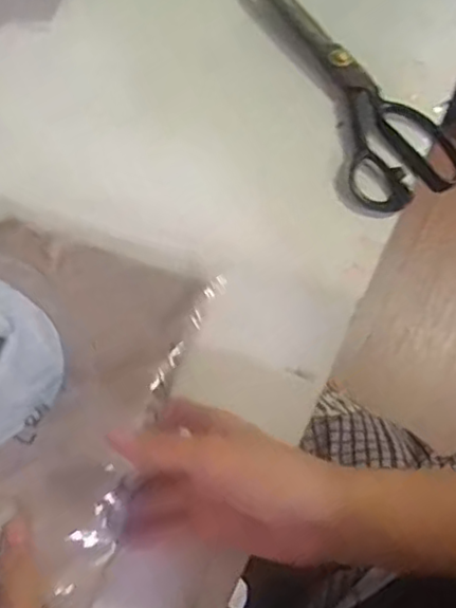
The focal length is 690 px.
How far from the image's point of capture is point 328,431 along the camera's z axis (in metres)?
0.542

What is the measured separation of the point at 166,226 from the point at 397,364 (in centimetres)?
96.8

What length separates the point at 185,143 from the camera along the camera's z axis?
1.758ft

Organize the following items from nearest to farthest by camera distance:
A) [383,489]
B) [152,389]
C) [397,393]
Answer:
1. [383,489]
2. [152,389]
3. [397,393]

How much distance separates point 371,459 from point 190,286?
18.7 centimetres

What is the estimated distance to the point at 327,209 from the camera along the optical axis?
0.512 metres

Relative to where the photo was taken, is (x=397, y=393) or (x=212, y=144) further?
(x=397, y=393)

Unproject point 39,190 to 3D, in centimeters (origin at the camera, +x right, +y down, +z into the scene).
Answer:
(-14.3, -8.6, 50.7)

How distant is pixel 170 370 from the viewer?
0.459 meters

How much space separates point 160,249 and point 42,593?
0.229 m

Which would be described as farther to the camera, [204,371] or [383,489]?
[204,371]

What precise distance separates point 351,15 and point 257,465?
0.391m

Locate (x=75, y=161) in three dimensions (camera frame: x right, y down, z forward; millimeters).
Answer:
(-119, -112, 521)

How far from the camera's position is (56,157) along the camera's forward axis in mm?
519

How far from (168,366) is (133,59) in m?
0.264

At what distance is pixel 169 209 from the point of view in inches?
20.35

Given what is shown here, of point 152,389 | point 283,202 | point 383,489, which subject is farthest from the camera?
point 283,202

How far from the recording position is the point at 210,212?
519 millimetres

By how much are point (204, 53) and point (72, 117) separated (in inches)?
4.89

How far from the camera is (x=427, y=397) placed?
137.4cm

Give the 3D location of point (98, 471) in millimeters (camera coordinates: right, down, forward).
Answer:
(-77, 97, 425)

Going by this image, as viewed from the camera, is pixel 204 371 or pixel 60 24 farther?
pixel 60 24

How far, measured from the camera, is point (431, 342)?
138.9 cm
